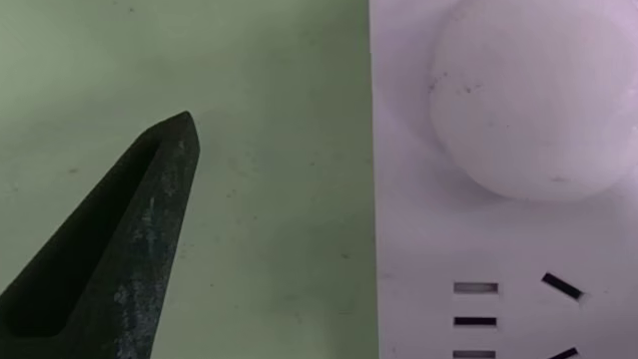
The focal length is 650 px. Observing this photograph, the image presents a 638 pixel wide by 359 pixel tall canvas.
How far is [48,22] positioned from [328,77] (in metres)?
0.060

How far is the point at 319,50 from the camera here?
0.431 ft

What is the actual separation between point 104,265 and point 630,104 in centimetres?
7.0

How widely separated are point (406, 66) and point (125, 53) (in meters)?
0.070

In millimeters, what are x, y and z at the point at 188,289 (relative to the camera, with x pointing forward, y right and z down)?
(151, -29, 25)

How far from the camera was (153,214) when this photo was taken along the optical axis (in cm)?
10.1

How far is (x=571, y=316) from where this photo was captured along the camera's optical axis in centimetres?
10.0

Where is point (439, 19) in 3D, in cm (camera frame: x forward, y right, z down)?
(9.1, 1.7, -2.3)

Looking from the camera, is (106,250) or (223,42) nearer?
(106,250)

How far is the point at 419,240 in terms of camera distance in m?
0.101

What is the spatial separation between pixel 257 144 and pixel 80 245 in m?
0.054

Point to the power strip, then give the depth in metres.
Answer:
(518, 317), 0.101 metres

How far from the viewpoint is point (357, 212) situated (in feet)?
0.457

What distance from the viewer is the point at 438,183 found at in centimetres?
9.8

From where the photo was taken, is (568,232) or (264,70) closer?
(568,232)

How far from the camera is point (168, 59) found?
13.7 cm

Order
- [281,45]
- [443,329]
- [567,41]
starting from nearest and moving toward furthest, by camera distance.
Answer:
[567,41], [443,329], [281,45]

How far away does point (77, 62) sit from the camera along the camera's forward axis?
0.141m
